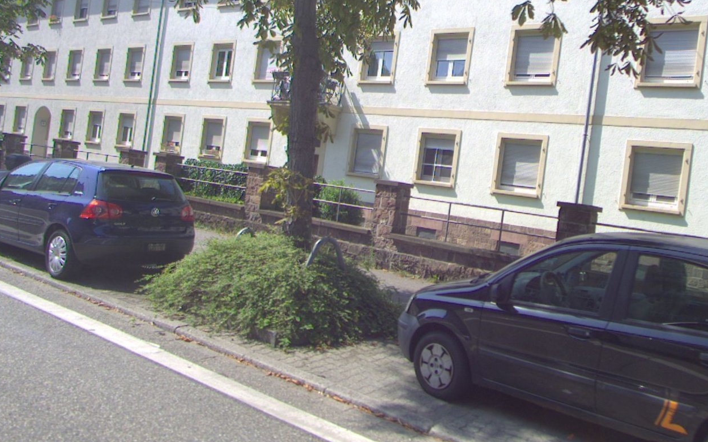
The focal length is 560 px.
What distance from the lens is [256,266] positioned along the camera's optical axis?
6.35 m

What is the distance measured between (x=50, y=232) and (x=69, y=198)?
522 mm

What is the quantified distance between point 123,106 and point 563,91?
2128 cm

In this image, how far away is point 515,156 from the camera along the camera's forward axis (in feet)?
50.4

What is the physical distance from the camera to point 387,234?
34.5 ft

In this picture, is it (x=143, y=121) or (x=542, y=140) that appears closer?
(x=542, y=140)

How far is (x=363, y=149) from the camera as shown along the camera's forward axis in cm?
1887

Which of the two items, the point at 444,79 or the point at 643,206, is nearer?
the point at 643,206

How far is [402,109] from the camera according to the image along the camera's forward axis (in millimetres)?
17674

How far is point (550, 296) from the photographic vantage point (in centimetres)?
424

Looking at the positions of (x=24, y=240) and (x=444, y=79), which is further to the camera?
(x=444, y=79)

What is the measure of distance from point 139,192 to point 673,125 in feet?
38.5

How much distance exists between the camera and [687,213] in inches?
488

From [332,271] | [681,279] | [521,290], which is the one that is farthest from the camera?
[332,271]

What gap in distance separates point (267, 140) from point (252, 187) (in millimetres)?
9251

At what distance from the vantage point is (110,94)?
2854cm

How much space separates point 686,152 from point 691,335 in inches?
383

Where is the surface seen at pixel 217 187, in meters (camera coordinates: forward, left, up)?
(14.52, 3.34, 0.82)

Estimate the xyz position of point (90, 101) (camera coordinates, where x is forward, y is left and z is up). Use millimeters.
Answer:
(29647, 12949, 5785)

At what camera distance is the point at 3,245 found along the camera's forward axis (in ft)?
31.8

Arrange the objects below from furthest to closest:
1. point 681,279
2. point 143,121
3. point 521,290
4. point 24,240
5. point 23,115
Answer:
point 23,115, point 143,121, point 24,240, point 521,290, point 681,279

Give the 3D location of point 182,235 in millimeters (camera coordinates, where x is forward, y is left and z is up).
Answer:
(8162, 2346, -186)

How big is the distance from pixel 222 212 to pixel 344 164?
253 inches
